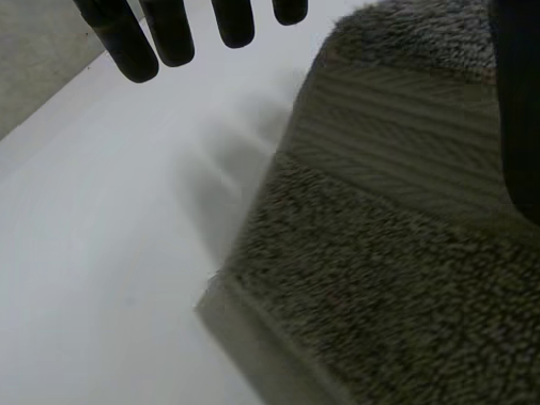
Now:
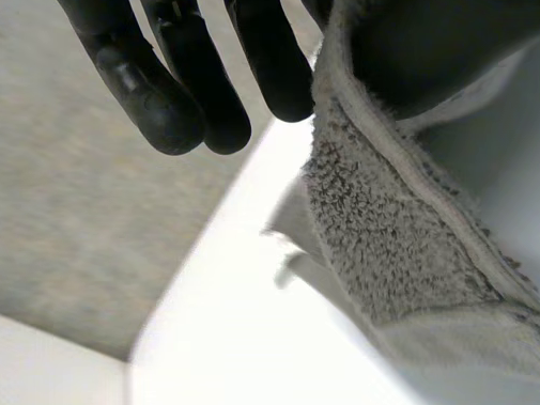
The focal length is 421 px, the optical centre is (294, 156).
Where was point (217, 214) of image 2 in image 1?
[88, 69]
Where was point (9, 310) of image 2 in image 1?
out of view
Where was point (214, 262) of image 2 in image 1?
[63, 120]
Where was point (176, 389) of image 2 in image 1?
out of view
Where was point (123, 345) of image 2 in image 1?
out of view
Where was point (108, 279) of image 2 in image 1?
out of view
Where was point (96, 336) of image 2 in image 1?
out of view
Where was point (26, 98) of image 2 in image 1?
out of view
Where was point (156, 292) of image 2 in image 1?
out of view
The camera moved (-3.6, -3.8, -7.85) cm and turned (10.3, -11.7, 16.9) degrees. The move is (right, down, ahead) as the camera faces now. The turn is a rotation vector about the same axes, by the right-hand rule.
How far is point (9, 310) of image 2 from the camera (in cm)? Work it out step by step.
In image 1: out of view, so can't triangulate
Depth by eye: about 57.6 cm
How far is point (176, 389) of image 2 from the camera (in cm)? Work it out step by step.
In image 1: out of view, so can't triangulate
Depth by eye: about 46.0 cm
